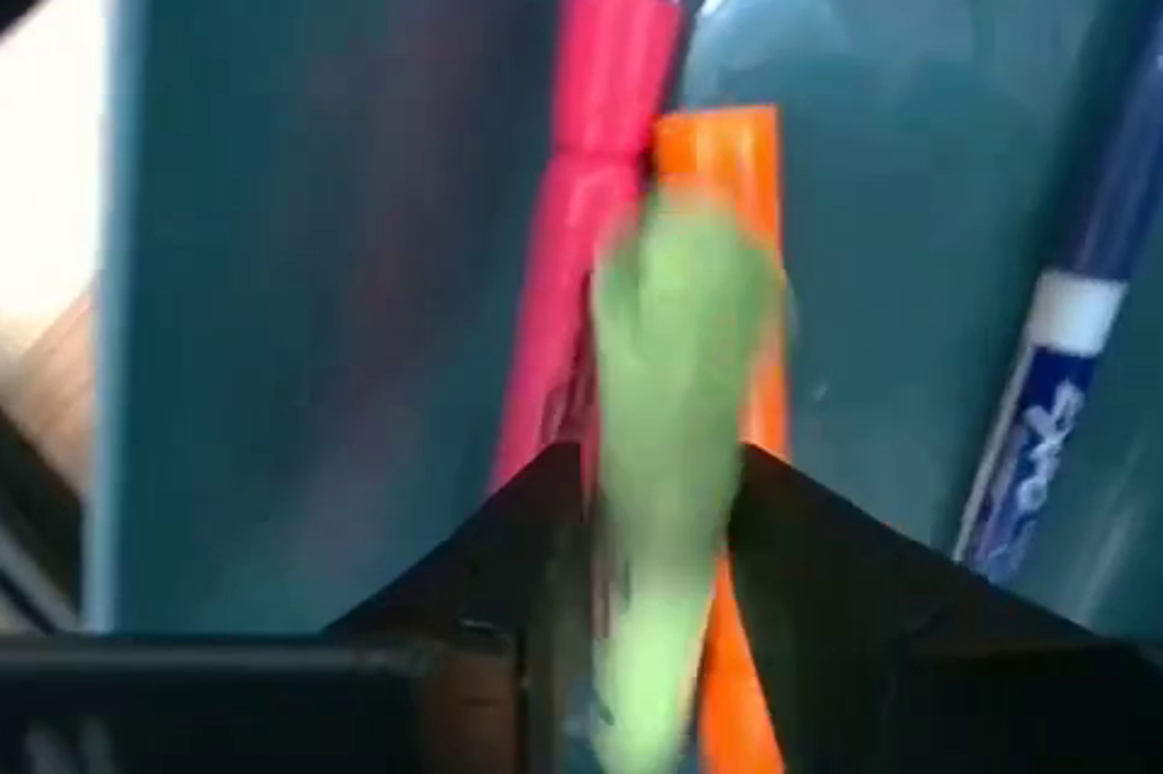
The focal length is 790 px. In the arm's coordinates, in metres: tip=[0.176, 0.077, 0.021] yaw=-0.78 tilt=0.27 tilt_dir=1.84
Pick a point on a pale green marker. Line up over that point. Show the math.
Pale green marker: at (666, 362)
Where the gripper would land: (658, 482)
Offset right in the image ≈ 0.002 m
Offset up in the image ≈ 0.019 m
Image right, in the arm's axes = (cos(yaw), sin(yaw)) = (cos(-0.78), sin(-0.78)) = (0.711, -0.703)
Image up, in the arm's axes = (-sin(yaw), cos(yaw)) = (0.703, 0.711)
Move = offset right × image right + offset up × image up = 0.002 × (0.711, -0.703) + 0.019 × (0.703, 0.711) = (0.015, 0.012) m
Target = tip + move = (0.176, 0.077) + (0.015, 0.012) = (0.191, 0.089) m
Distance to move = √(0.015² + 0.012²) = 0.019 m
Lined up before moving (within 0.02 m)? 0.019 < 0.02, so yes
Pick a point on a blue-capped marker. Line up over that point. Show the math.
Blue-capped marker: at (1091, 265)
Where the gripper would land: (658, 482)
Offset right in the image ≈ 0.061 m
Offset up in the image ≈ 0.028 m
Image right, in the arm's axes = (cos(yaw), sin(yaw)) = (cos(-0.78), sin(-0.78)) = (0.711, -0.703)
Image up, in the arm's axes = (-sin(yaw), cos(yaw)) = (0.703, 0.711)
Move = offset right × image right + offset up × image up = 0.061 × (0.711, -0.703) + 0.028 × (0.703, 0.711) = (0.063, -0.023) m
Target = tip + move = (0.176, 0.077) + (0.063, -0.023) = (0.239, 0.054) m
Distance to move = √(0.063² + (-0.023)²) = 0.067 m
Lined up before moving (within 0.02 m)? 0.067 ≥ 0.02, so no
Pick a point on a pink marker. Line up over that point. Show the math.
Pink marker: at (593, 219)
Where the gripper would land: (658, 482)
Offset right in the image ≈ -0.012 m
Offset up in the image ≈ 0.035 m
Image right, in the arm's axes = (cos(yaw), sin(yaw)) = (cos(-0.78), sin(-0.78)) = (0.711, -0.703)
Image up, in the arm's axes = (-sin(yaw), cos(yaw)) = (0.703, 0.711)
Move = offset right × image right + offset up × image up = -0.012 × (0.711, -0.703) + 0.035 × (0.703, 0.711) = (0.016, 0.033) m
Target = tip + move = (0.176, 0.077) + (0.016, 0.033) = (0.192, 0.110) m
Distance to move = √(0.016² + 0.033²) = 0.037 m
Lined up before moving (within 0.02 m)? 0.037 ≥ 0.02, so no
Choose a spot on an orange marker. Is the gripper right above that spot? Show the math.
Orange marker: at (739, 171)
Where the gripper would land: (658, 482)
Offset right in the image ≈ 0.008 m
Offset up in the image ≈ 0.042 m
Image right, in the arm's axes = (cos(yaw), sin(yaw)) = (cos(-0.78), sin(-0.78)) = (0.711, -0.703)
Image up, in the arm's axes = (-sin(yaw), cos(yaw)) = (0.703, 0.711)
Move = offset right × image right + offset up × image up = 0.008 × (0.711, -0.703) + 0.042 × (0.703, 0.711) = (0.035, 0.024) m
Target = tip + move = (0.176, 0.077) + (0.035, 0.024) = (0.211, 0.101) m
Distance to move = √(0.035² + 0.024²) = 0.042 m
Lined up (within 0.02 m)? 0.042 ≥ 0.02, so no
